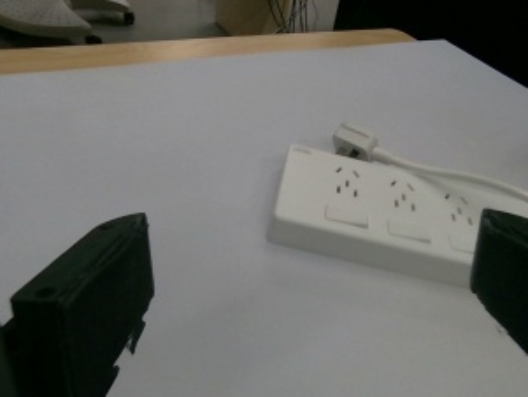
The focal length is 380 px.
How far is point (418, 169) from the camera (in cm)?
30.6
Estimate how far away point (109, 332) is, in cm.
7.2
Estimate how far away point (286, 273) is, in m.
0.246
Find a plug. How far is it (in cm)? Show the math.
Position in the image: (355, 141)
Edge pixels: (333, 135), (373, 148)
Apparent span = √((373 - 333)² + (148 - 135)²) = 42 px
Actual span ≈ 3.5 cm
Depth = focal length × actual span / apparent span = 380 × 3.5 / 42 = 31.7 cm
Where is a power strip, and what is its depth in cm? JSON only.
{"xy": [376, 216], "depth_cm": 26.5}
